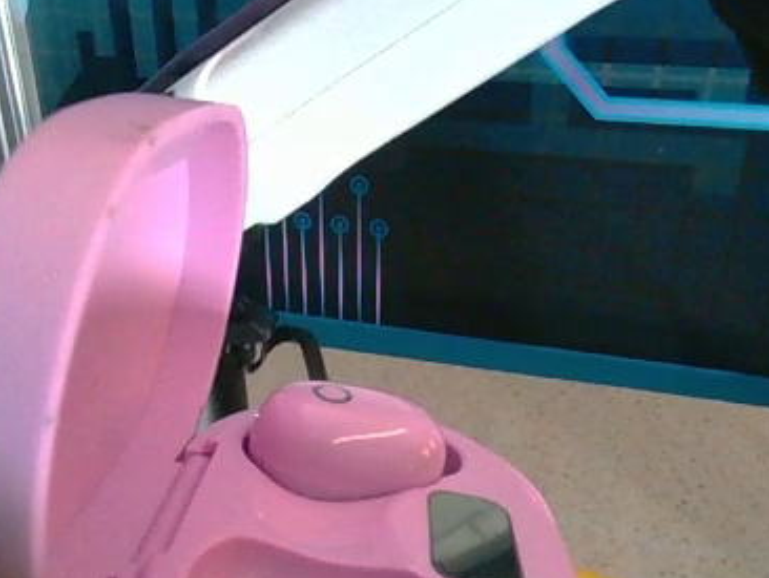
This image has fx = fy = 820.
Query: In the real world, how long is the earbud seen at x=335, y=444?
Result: 20 millimetres
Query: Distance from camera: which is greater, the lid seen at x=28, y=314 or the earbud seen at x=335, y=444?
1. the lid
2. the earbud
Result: 2. the earbud
